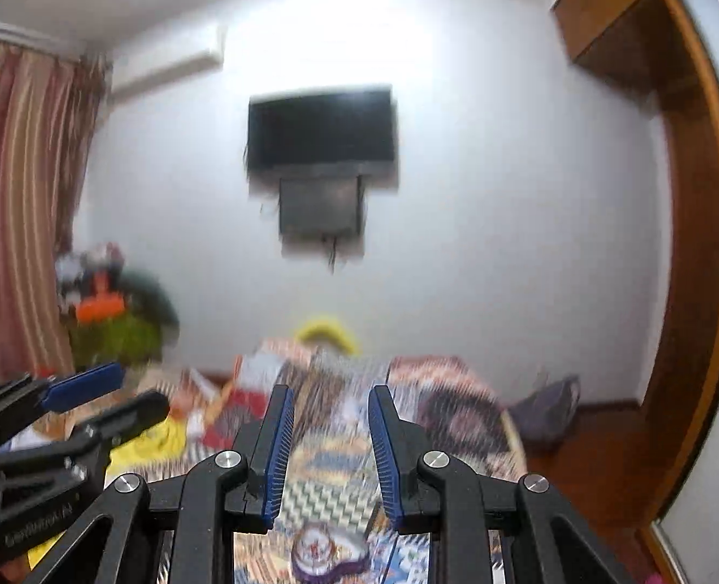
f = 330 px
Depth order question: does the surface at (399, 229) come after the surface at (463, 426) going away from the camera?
yes

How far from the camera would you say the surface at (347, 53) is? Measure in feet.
4.7 feet

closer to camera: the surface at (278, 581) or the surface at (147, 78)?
the surface at (278, 581)

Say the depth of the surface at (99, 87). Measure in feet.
4.7 feet

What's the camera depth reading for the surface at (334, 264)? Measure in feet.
5.4 feet

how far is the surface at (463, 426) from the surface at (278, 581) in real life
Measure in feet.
2.0 feet

